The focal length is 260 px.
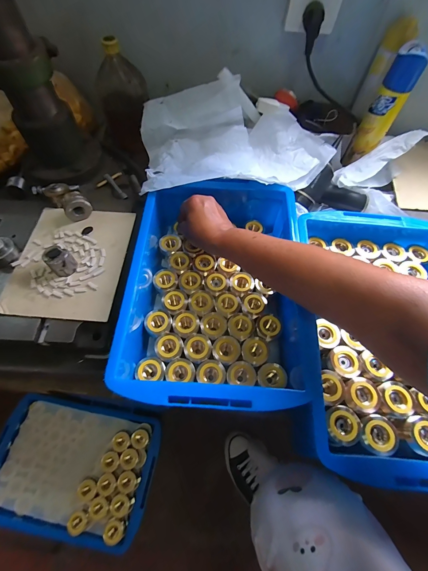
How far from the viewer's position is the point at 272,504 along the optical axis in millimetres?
302

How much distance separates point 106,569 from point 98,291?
0.66m

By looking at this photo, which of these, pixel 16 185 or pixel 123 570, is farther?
pixel 123 570

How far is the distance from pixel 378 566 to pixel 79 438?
1.995 feet

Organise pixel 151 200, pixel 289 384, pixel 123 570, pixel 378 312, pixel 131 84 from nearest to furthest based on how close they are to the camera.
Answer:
pixel 378 312 → pixel 289 384 → pixel 151 200 → pixel 131 84 → pixel 123 570

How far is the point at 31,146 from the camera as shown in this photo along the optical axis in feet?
1.48

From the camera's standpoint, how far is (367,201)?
0.53 meters

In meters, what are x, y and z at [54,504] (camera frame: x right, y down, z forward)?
(-0.338, 0.463, 0.557)

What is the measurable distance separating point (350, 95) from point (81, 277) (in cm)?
64.1

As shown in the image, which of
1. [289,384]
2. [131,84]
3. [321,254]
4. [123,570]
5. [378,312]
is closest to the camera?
[378,312]

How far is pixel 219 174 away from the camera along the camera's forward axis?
0.43 metres

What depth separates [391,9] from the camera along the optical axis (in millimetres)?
450

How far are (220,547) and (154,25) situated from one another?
1127mm

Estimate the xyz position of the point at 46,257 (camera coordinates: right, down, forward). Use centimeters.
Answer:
(-23.2, -3.8, 36.5)

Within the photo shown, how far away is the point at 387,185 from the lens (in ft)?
1.89

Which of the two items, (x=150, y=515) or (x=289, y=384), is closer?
(x=289, y=384)

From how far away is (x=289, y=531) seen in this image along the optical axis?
0.27m

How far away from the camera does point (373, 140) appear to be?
532 millimetres

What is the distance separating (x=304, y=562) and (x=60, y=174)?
0.62 metres

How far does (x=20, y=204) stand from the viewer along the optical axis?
1.519 ft

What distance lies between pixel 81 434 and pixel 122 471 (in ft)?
0.44

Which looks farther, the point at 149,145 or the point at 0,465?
the point at 0,465

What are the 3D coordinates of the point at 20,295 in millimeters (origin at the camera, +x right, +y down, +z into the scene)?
(-276, 14, 376)
